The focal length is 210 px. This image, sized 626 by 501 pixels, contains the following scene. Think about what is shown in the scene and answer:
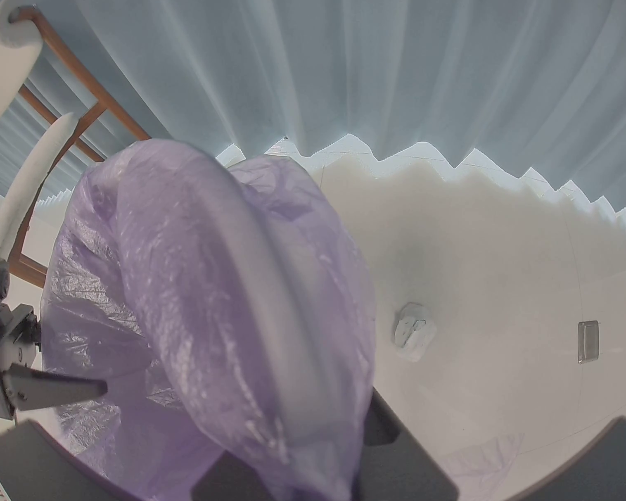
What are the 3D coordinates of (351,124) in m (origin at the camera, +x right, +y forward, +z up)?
(0.102, 0.529, 0.343)

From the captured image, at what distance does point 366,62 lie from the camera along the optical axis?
34.3 centimetres

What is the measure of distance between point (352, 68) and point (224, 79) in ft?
0.904

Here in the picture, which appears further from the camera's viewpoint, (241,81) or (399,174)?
(399,174)

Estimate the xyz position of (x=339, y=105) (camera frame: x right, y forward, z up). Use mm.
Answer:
(61, 461, 353)

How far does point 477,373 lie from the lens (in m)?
0.334

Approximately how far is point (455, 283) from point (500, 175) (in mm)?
374

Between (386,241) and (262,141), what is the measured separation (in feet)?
1.416

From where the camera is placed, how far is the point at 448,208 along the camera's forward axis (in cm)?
46.7

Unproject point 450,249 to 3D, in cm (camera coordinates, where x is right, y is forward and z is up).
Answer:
(31.4, 43.4, 0.3)

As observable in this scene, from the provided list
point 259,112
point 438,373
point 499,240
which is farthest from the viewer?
point 259,112

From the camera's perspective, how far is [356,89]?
421mm

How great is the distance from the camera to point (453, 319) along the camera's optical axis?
38.5 cm

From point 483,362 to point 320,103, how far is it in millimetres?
677

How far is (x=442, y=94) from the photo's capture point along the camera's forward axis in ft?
1.201

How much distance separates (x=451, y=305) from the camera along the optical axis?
0.395 metres

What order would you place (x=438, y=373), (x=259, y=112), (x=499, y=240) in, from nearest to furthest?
(x=438, y=373) → (x=499, y=240) → (x=259, y=112)

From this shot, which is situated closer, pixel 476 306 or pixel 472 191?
pixel 476 306

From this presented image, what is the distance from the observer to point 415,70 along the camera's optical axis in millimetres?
297

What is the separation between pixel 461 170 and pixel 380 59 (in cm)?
36.9

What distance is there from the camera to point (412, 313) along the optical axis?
15.88 inches

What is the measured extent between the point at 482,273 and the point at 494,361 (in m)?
0.200

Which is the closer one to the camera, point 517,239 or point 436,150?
point 517,239
